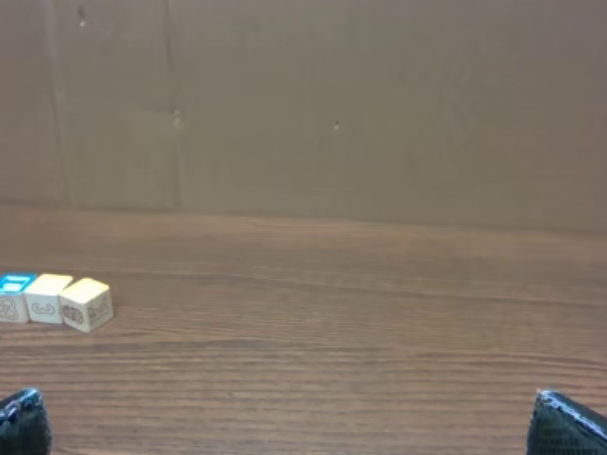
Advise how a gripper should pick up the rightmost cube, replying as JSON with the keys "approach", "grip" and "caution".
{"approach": "from above, with the jaws lined up with two opposite free faces", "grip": "light but firm", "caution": "avoid knocking the neighbouring cube"}
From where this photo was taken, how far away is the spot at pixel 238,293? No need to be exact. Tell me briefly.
That's 0.47 meters.
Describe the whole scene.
A brown wood-grain surface stretches in front of a plain, brownish upright panel with a few small marks on it. A short row of small cubes with printed designs sits at the left edge, and most of the surface is empty. Dark, shiny gripper tips show in the two lower corners.
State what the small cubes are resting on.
The small cubes are resting on a brown wood-grain surface.
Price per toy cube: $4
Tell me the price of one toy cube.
One toy cube costs $4.
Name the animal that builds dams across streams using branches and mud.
The beaver builds dams across streams using branches and mud.
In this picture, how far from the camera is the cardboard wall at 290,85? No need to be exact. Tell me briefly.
I'd estimate 0.58 meters.
